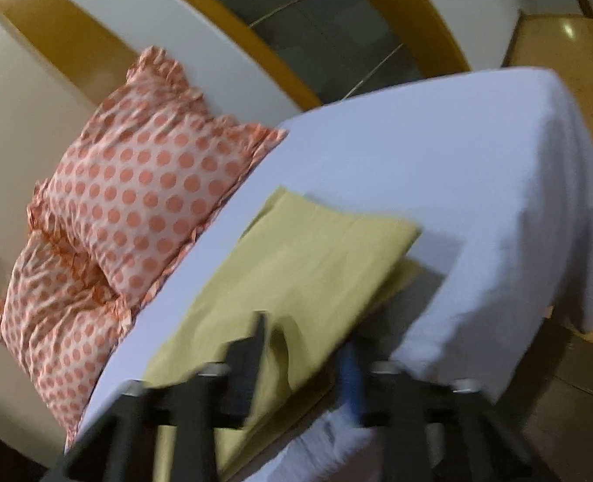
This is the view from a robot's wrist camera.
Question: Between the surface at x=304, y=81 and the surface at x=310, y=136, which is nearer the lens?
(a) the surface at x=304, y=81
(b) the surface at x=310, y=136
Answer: (b) the surface at x=310, y=136

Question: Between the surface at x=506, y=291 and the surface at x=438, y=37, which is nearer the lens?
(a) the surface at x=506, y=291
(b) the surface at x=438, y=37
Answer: (a) the surface at x=506, y=291

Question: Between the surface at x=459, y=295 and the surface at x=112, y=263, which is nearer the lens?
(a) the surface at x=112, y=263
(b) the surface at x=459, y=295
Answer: (b) the surface at x=459, y=295

